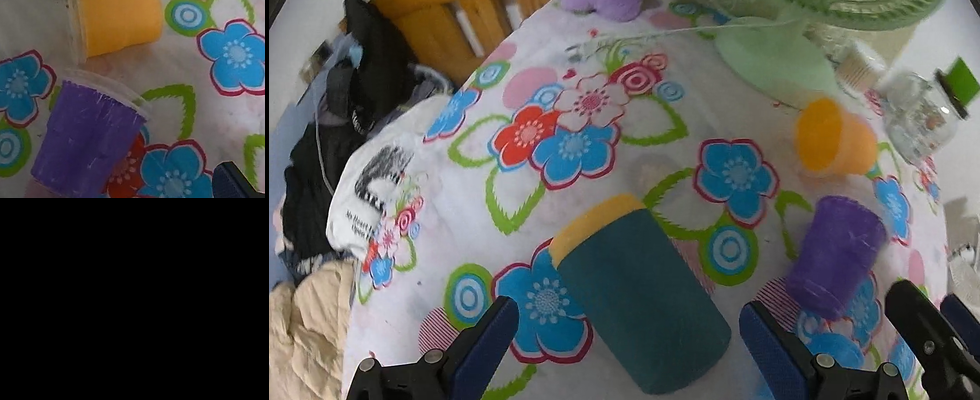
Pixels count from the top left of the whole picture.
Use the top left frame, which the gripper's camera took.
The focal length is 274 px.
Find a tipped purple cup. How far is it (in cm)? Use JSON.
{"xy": [86, 139], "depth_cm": 17.0}
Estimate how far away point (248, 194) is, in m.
0.082
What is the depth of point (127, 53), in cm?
26.5
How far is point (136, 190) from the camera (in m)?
0.206
